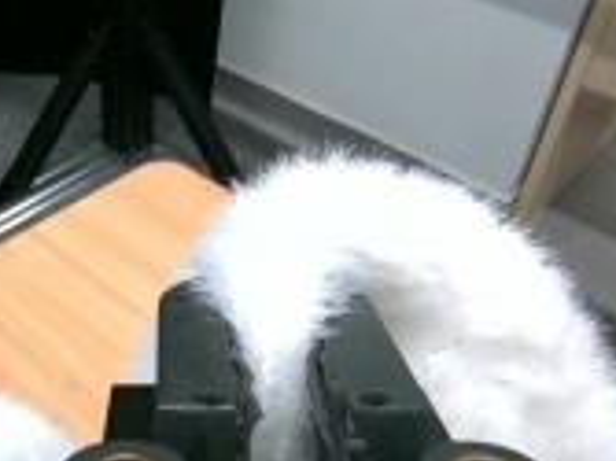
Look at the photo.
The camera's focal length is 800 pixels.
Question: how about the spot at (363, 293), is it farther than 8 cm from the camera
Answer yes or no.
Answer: yes

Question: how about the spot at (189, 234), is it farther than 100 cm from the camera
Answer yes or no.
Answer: no

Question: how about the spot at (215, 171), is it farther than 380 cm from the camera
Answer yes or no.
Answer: no

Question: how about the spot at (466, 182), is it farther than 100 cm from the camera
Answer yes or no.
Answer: yes

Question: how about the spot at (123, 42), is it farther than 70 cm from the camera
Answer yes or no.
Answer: yes

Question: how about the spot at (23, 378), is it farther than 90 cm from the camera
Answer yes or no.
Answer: no

